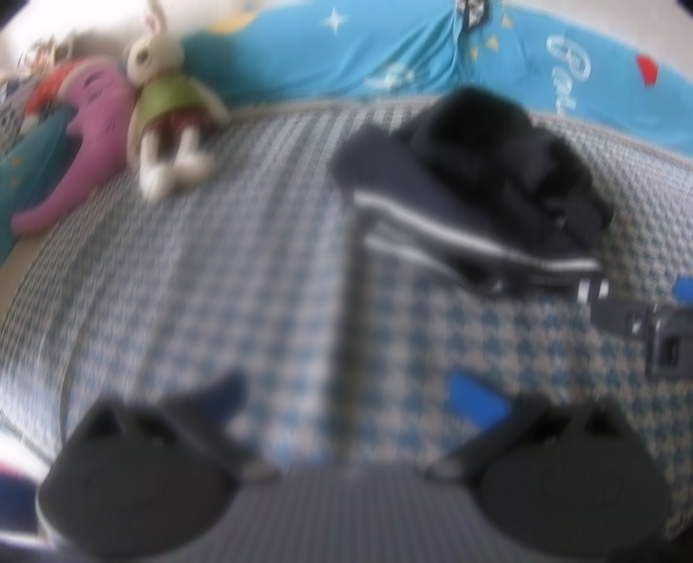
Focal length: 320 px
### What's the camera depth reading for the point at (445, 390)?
7.3 inches.

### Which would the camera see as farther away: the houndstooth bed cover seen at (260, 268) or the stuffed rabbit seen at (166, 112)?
The stuffed rabbit.

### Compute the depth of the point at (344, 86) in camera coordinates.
16.0 inches.

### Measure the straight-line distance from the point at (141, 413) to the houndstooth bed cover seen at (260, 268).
7.5 inches.

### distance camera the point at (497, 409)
3.9 inches.

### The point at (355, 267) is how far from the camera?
9.4 inches.

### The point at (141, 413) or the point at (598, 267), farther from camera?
The point at (598, 267).

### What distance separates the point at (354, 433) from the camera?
6.9 inches.

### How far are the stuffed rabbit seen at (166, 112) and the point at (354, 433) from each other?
18.2 inches.

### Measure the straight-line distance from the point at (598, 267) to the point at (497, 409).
6.2 inches.

